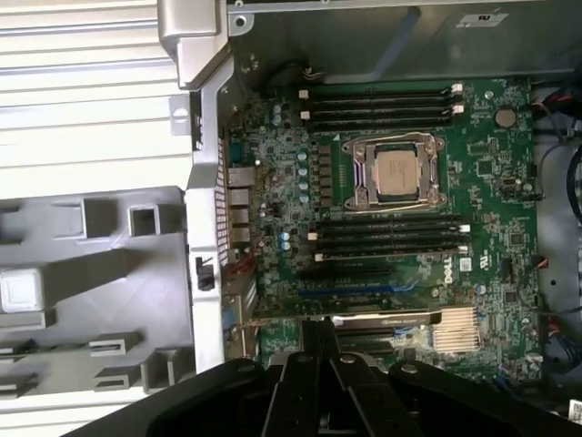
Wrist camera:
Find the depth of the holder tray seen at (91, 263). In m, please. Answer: The depth is 0.302 m.
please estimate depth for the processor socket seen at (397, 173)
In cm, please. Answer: The processor socket seen at (397, 173) sits about 35.0 cm away.
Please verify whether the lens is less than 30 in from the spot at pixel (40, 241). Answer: Yes.
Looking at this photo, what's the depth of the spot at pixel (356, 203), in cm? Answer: The depth is 35.3 cm.
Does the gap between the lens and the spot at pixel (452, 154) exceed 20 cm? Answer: Yes.
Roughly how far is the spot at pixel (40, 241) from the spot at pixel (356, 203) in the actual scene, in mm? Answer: About 329 mm apart.
